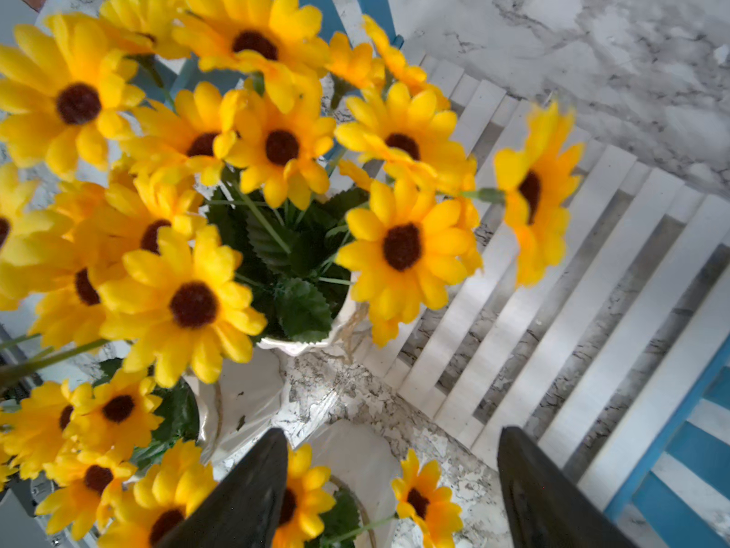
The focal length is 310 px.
Please compute the straight-line distance between the lower-tier pot at (238, 398) and the spot at (445, 330).
(A) 0.708m
(B) 0.152m
(C) 0.329m
(D) 1.527m
=> (B)
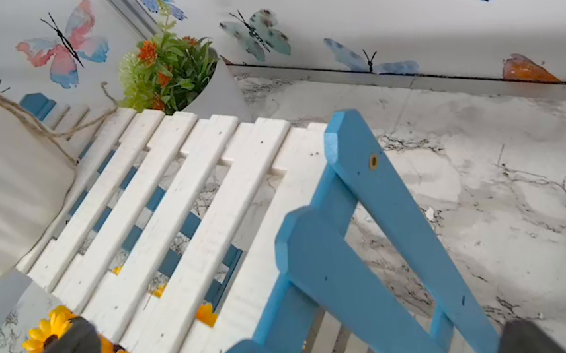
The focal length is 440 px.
Please compute the straight-line distance between the spot at (129, 303) and the spot at (438, 0).
(A) 0.587m
(B) 0.410m
(C) 0.287m
=> (B)
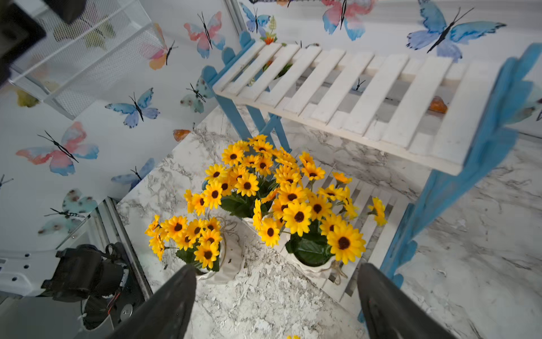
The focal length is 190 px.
Please compute the straight-line distance between the spot at (74, 177) and the top board at (367, 97).
(A) 0.804m
(B) 2.040m
(C) 1.280m
(D) 3.251m
=> (A)
